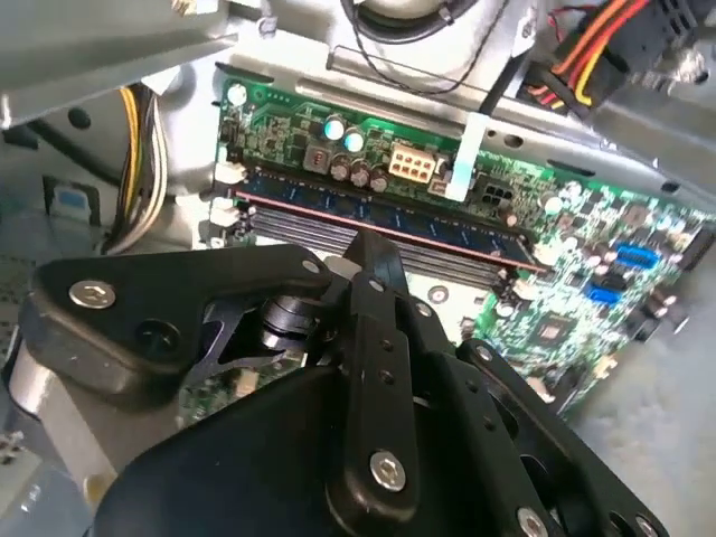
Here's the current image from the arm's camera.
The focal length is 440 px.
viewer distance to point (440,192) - 19.8 centimetres
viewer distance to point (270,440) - 6.7 centimetres
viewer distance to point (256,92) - 18.7 centimetres
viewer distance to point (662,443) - 22.5 centimetres
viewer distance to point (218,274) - 9.0 centimetres
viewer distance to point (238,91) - 18.4 centimetres
